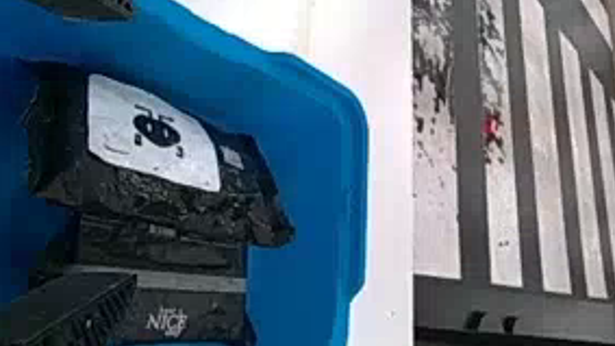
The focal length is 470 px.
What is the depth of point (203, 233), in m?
0.243
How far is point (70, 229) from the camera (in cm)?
21.1
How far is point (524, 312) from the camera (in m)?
2.516
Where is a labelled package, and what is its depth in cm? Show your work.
Pixel: (153, 146)
Endpoints: (23, 124), (276, 196)
Size in pixels = √((276 − 23)² + (196 − 124)²) = 263 px
Actual size ≈ 12.9 cm
Depth = focal length × actual size ÷ size in pixels = 470 × 12.9 ÷ 263 = 23.1 cm
